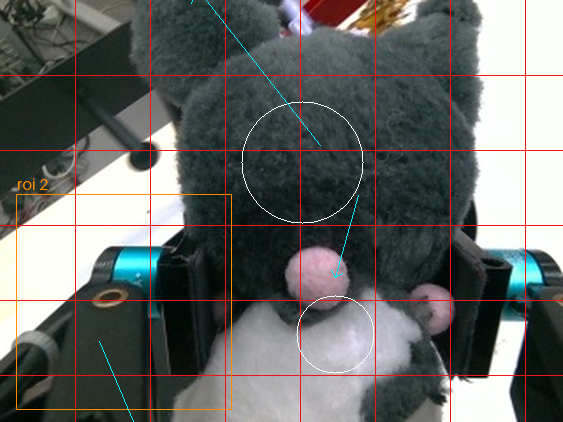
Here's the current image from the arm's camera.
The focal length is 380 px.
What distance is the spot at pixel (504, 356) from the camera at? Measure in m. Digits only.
0.242
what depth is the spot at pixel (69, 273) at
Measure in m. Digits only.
0.303
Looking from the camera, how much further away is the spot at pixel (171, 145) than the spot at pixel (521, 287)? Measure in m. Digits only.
0.287
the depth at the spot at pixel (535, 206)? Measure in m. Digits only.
0.289
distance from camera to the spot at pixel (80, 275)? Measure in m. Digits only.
0.293
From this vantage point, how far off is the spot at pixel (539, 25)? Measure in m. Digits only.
0.382
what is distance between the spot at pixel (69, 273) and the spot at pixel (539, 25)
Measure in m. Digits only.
0.495
